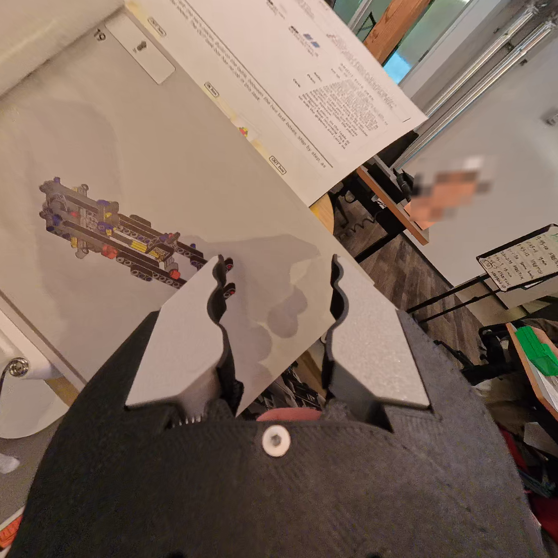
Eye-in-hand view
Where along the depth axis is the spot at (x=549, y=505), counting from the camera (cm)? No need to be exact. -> 181
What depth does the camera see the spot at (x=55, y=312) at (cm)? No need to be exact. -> 15
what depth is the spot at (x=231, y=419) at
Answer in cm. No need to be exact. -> 6
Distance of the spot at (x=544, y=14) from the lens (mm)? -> 2455
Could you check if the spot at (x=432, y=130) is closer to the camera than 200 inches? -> Yes.
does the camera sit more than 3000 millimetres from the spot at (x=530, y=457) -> No.
